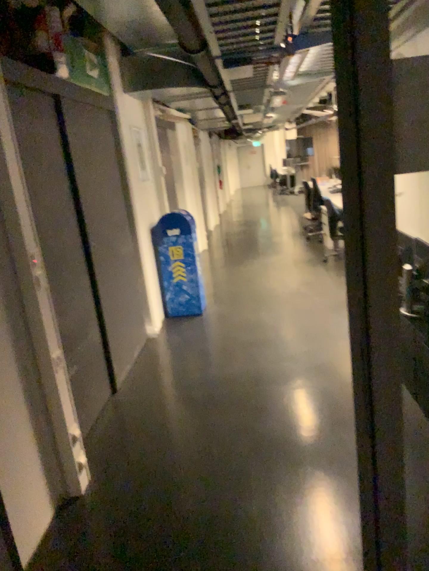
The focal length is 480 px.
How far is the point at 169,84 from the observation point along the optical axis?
442cm

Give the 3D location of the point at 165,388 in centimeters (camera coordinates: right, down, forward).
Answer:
(-34, 77, 339)

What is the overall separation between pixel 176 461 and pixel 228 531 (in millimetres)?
575

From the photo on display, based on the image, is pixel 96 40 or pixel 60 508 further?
pixel 96 40

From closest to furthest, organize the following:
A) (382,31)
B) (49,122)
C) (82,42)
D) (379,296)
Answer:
(382,31), (379,296), (49,122), (82,42)

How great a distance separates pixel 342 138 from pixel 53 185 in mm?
2158

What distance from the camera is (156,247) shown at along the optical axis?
4855 millimetres

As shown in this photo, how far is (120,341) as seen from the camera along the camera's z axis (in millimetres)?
3564

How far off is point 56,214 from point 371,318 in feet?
7.16

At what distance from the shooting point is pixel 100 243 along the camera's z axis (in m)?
3.37

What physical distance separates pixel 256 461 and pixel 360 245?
5.87 feet

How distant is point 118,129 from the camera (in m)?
4.03

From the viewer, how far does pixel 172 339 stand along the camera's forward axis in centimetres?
433

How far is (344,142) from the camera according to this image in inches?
36.4

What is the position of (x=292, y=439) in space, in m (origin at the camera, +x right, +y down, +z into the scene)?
(0.43, 0.87, 2.59)

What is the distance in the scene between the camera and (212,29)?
7.91ft

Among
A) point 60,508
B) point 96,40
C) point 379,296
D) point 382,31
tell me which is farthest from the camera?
point 96,40

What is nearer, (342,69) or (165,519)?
(342,69)

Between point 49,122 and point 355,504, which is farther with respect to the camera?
point 49,122

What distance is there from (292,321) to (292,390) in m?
1.25

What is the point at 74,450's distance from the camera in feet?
7.69

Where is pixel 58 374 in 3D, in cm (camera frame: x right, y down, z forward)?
(-73, 45, 223)

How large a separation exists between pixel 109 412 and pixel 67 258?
103 cm
